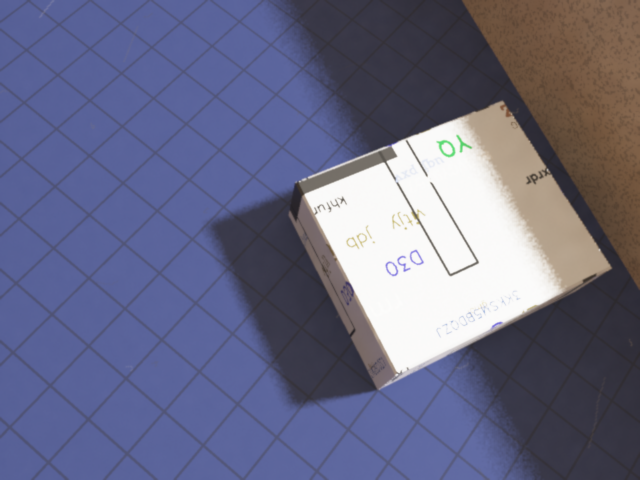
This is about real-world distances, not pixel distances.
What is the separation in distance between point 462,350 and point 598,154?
0.085m

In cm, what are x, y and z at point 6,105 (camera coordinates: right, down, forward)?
(-11.2, -4.8, 24.2)

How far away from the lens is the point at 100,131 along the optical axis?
0.795 feet

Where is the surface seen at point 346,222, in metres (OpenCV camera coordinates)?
(0.008, -0.005, 0.210)

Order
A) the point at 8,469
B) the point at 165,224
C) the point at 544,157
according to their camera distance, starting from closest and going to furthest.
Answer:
the point at 8,469, the point at 165,224, the point at 544,157

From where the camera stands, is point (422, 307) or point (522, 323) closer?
point (422, 307)

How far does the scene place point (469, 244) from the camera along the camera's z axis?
0.697 feet

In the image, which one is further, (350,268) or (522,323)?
(522,323)

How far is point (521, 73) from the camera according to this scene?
264 millimetres

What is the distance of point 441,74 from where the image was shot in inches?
10.59

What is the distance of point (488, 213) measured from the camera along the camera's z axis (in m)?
0.217

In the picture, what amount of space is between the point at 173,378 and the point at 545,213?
131mm

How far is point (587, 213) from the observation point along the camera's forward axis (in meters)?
0.254

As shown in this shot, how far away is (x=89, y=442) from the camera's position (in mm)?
204

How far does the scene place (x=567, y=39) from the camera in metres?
0.234

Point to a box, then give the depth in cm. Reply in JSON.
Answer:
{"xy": [442, 240], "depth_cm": 21.2}

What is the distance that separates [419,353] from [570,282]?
55 mm
